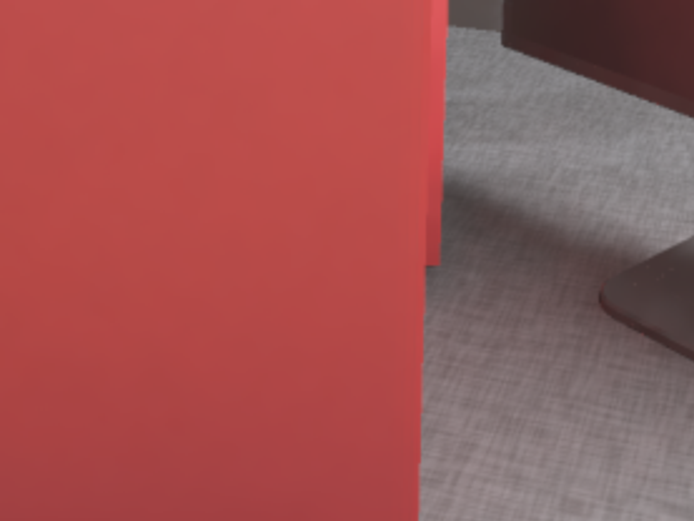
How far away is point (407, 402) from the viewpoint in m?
0.55

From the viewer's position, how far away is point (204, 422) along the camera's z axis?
0.56 meters

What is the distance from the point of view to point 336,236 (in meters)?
0.51

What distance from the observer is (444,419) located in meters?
0.69

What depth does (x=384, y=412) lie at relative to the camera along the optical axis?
0.55 m

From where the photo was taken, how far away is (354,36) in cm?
47.1
